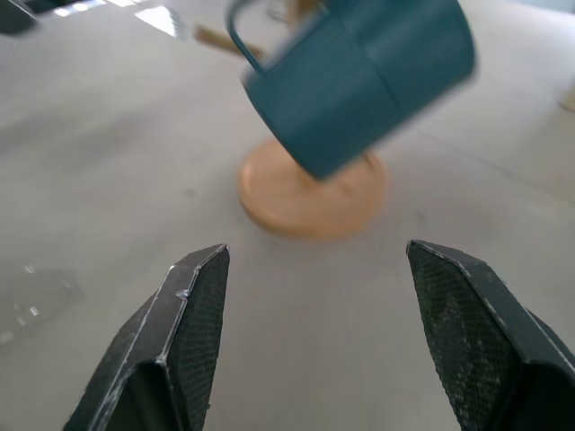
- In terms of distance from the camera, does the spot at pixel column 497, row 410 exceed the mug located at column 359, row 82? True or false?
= False.
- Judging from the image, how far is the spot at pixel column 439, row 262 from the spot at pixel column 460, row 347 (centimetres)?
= 1.9
